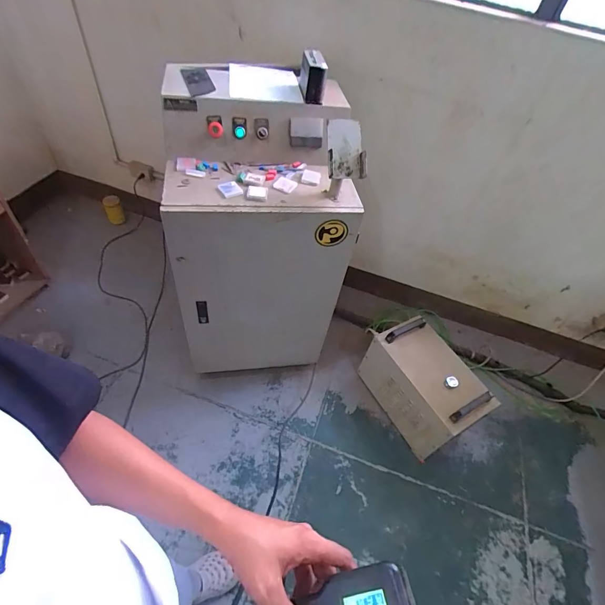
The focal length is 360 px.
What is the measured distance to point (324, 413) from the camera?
1611 mm

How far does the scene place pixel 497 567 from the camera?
4.354ft

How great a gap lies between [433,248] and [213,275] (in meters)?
1.162

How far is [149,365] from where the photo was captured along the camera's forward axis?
1.636 metres

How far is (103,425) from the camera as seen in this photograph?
0.410 metres

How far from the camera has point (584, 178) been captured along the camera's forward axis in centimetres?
139.0

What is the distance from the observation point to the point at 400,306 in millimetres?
2087

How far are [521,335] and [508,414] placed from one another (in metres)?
0.448

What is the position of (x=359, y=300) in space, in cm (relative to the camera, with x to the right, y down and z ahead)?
(33.5, -1.4, 211.2)

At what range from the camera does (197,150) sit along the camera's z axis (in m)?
1.132

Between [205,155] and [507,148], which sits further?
[507,148]

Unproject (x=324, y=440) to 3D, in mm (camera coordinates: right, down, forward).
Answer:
(96, 590, 1537)

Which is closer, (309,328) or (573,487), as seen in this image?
(309,328)

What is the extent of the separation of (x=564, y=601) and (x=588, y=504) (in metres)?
0.405

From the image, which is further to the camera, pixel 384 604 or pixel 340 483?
pixel 340 483

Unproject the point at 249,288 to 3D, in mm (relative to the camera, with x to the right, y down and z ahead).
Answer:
(-170, -46, 1145)

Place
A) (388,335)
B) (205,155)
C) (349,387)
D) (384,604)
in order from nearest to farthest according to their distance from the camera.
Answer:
(384,604)
(205,155)
(388,335)
(349,387)

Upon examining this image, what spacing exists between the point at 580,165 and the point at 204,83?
4.552ft

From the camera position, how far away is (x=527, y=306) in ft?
5.963

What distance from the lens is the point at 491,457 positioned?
1579 mm

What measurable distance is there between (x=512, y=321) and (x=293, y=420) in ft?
4.184

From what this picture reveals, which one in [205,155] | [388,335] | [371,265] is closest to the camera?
[205,155]

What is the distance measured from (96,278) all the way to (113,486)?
1920mm
